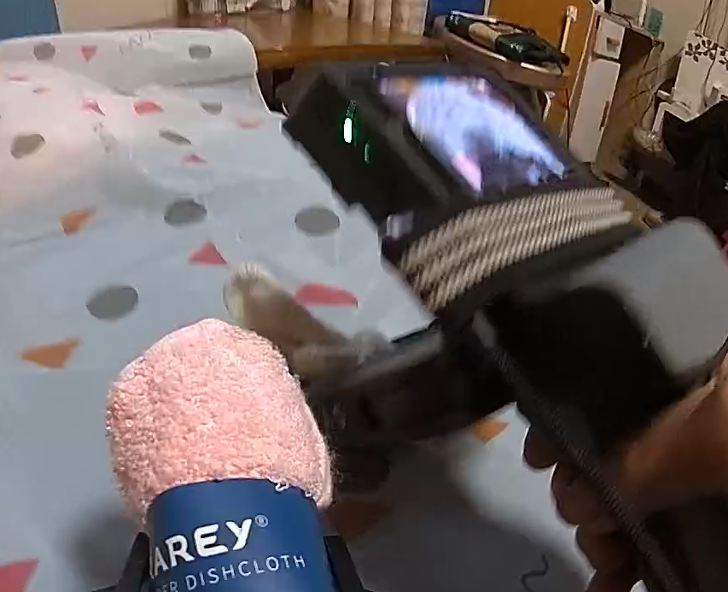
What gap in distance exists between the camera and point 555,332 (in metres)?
0.10

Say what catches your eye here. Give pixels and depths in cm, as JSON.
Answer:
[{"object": "tablecloth", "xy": [37, 292], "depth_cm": 28.2}, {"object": "rolled pink dishcloth", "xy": [225, 497], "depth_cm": 9.2}]

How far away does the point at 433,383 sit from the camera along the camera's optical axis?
0.13m

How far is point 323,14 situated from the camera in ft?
4.17

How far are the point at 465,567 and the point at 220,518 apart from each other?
14.2 centimetres

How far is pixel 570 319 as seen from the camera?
0.10 m

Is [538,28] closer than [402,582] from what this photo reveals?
No

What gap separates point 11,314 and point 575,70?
199.0 cm

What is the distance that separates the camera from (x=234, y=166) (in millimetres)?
432

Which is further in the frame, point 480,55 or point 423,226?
point 480,55

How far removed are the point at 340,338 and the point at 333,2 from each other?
4.315ft

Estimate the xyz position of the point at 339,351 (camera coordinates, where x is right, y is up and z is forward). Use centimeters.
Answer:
(-1.1, -2.4, 23.0)

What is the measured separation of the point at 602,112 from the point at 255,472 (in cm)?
232.6

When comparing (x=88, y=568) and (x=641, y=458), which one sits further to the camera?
(x=88, y=568)

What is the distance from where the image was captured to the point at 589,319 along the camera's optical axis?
93 millimetres

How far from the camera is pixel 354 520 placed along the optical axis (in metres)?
0.20

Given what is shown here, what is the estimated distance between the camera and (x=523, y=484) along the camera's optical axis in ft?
0.76

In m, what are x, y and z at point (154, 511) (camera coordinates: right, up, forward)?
(-0.042, -0.043, 0.093)
